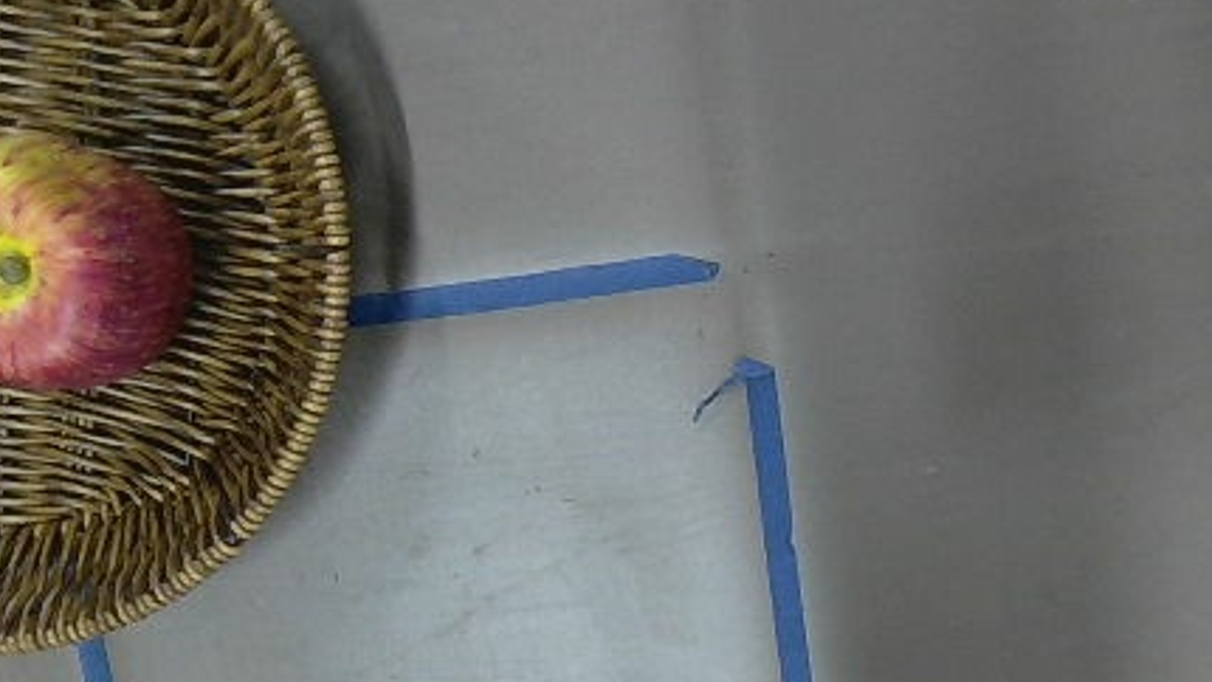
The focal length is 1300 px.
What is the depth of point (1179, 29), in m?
0.397
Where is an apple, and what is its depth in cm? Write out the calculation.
Pixel: (52, 260)
Endpoints: (47, 136), (47, 387)
Apparent size = 387 - 136 = 251 px
Real size ≈ 6.9 cm
Depth = focal length * real size / apparent size = 1300 * 6.9 / 251 = 35.7 cm
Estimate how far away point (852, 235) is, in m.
0.410
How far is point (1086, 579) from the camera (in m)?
0.428
